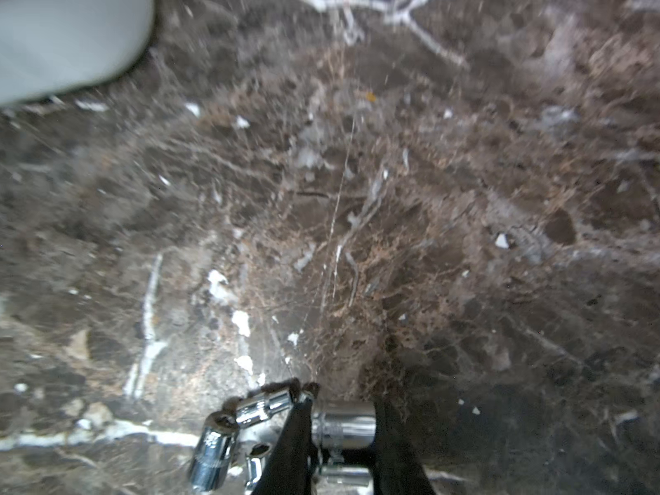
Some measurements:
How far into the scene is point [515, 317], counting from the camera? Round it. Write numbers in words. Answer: Fourteen centimetres
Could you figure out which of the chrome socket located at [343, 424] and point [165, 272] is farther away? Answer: Point [165, 272]
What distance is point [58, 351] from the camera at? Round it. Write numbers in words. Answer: Fifteen centimetres
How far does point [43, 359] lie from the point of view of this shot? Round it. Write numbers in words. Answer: Fifteen centimetres
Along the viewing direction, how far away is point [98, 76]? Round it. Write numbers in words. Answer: Fifteen centimetres
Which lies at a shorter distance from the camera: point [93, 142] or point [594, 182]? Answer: Point [594, 182]
